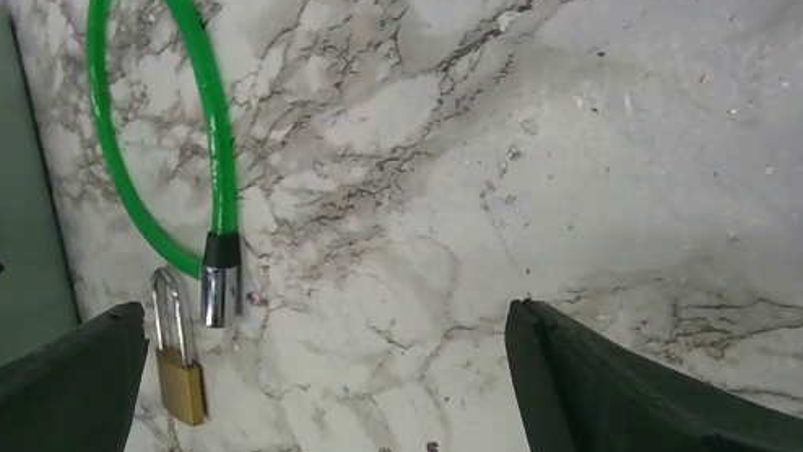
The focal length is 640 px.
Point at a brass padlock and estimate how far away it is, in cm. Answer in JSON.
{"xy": [181, 381], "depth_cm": 46.4}
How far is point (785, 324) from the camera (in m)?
0.171
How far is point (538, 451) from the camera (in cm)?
13.2
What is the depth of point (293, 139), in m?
0.326
